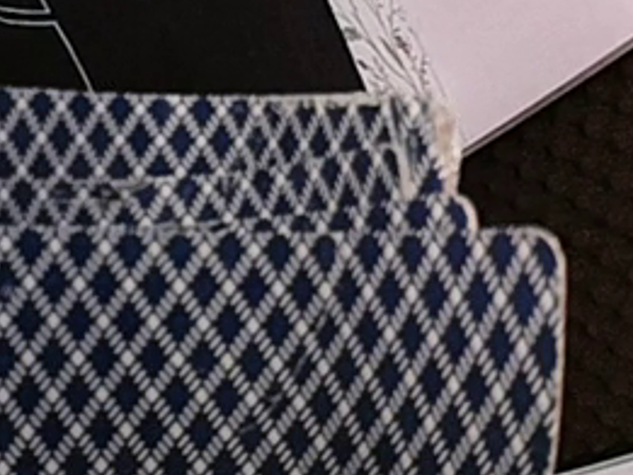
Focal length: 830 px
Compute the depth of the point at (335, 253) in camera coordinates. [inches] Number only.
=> 2.5
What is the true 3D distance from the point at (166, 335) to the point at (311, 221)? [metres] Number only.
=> 0.015
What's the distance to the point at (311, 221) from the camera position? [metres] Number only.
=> 0.066
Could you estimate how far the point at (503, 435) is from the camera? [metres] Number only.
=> 0.067
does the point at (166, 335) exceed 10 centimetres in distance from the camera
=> no
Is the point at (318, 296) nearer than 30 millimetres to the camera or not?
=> no
